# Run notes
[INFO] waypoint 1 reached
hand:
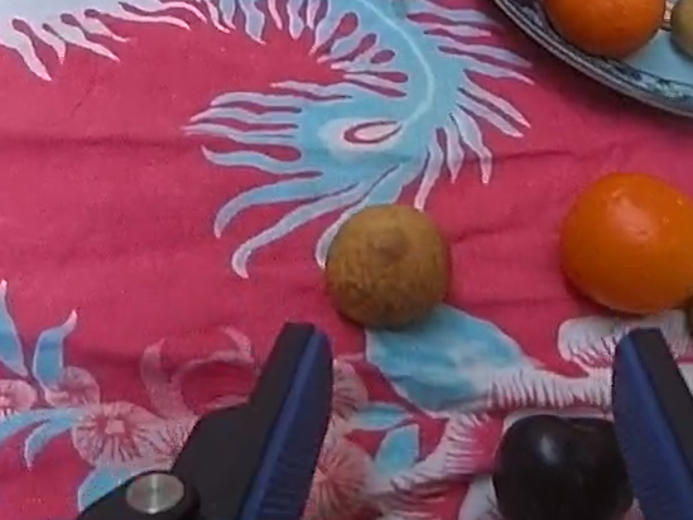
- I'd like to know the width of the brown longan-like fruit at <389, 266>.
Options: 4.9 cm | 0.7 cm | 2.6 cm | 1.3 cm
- 2.6 cm
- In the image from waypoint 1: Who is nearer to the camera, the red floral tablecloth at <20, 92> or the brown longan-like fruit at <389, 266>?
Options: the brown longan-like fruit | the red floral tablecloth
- the brown longan-like fruit
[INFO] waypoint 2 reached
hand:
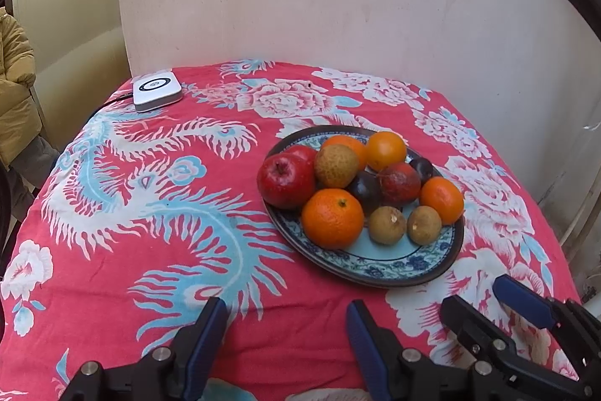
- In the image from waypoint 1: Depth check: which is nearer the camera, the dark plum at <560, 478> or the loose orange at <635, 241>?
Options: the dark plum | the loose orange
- the dark plum
